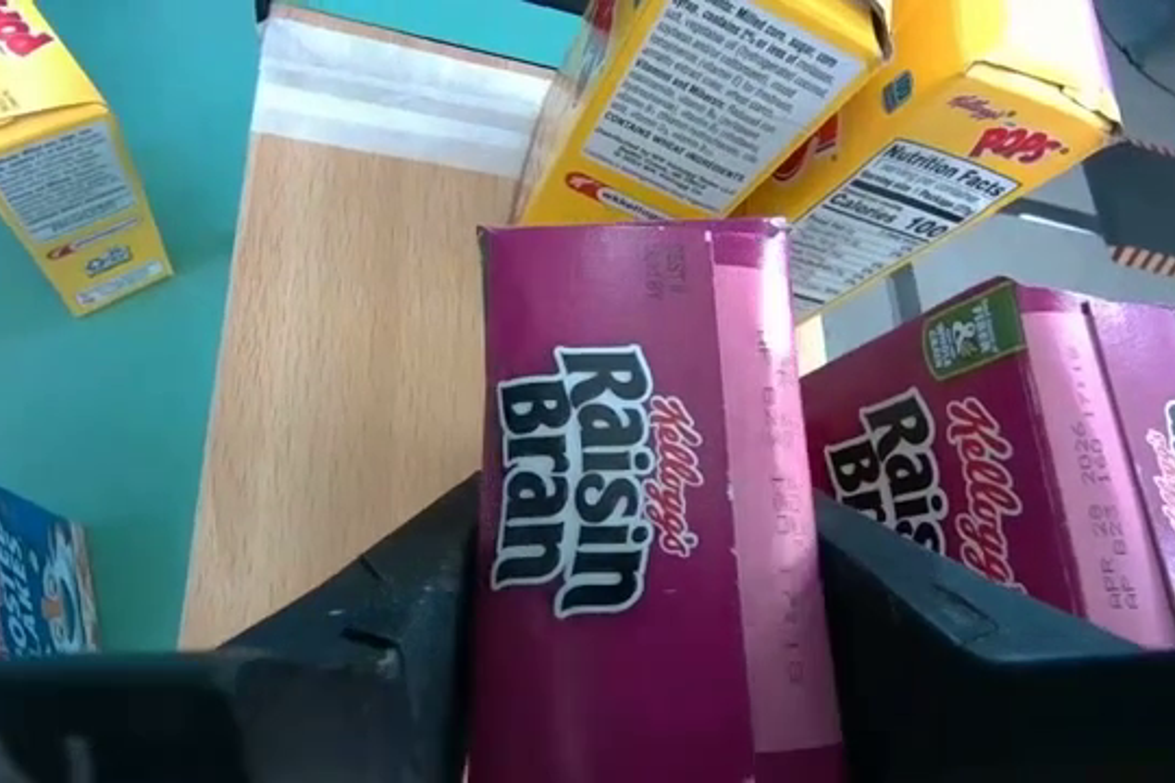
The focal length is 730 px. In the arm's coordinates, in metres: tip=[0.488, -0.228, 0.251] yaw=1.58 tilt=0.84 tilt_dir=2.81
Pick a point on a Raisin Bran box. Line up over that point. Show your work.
Raisin Bran box: at (634, 501)
Spot straight below the gripper: (668, 506)
Error right in the picture ≈ -0.017 m
Error up in the picture ≈ -0.008 m
Picture right, in the arm's axes = (cos(yaw), sin(yaw)) = (cos(1.58), sin(1.58)) = (-0.009, 1.000)
Picture up, in the arm's axes = (-sin(yaw), cos(yaw)) = (-1.000, -0.009)
Move = error right · picture right + error up · picture up = -0.017 · (-0.009, 1.000) + (-0.008) · (-1.000, -0.009) = (0.008, -0.017) m
Target = tip + move = (0.488, -0.228) + (0.008, -0.017) = (0.496, -0.245) m
Length of the move = √(0.008² + (-0.017)²) = 0.019 m
Lined up already (within 0.02 m)? 0.019 < 0.02, so yes
